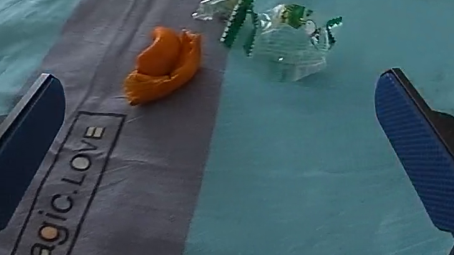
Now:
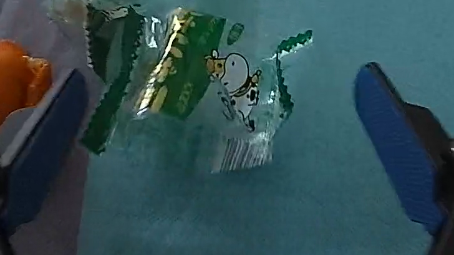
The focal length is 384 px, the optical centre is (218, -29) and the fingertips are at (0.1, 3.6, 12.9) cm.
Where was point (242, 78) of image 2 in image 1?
[313, 29]
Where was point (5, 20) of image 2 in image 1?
[151, 22]
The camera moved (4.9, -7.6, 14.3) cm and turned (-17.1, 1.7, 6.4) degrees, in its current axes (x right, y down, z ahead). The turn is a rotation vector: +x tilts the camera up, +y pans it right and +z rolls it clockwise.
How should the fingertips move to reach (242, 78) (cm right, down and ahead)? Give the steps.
Match in image 1: (313, 29)
Lens distortion: small
Without the rotation = (313, 29) rotated by (17.1, -1.7, -6.4) degrees = (301, -97)
Disparity in y = -97 - 78 = -175 px
Pixels from centre = -97 - (-29) = -68 px
Depth = (focal length * move down - pixels from centre * move ahead) / disparity = (384 * (-7.6) - (-68) * 14.3) / (-175) = (-2918.4 - (-972.4)) / (-175) = -1946 / (-175) = 11.1 cm
Right of the camera = (x - centre x) * depth / focal length = (242 - 218) * 11.1 / 384 = 0.7 cm
Down from the camera = (y - centre y) * depth / focal length = (78 - (-29)) * 11.1 / 384 = 3.1 cm
From the fingertips = (right, down, depth) - fingertips = (0.7, 3.1, 11.1) - (0.1, 3.6, 12.9) = (0.6, -0.5, -1.8) cm
Would closing now pinch that exact spot? yes
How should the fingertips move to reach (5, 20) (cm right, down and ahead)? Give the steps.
Match in image 1: (151, 22)
Lens distortion: too large to triangulate
Estimated depth ≈ 18.9 cm
Right of the camera ≈ -11.9 cm
Down from the camera ≈ 2.7 cm
From the fingertips = (right, down, depth) - fingertips = (-11.9, 2.7, 18.9) - (0.1, 3.6, 12.9) = (-12.0, -0.9, 6.0) cm
Would closing now pinch that exact spot? no
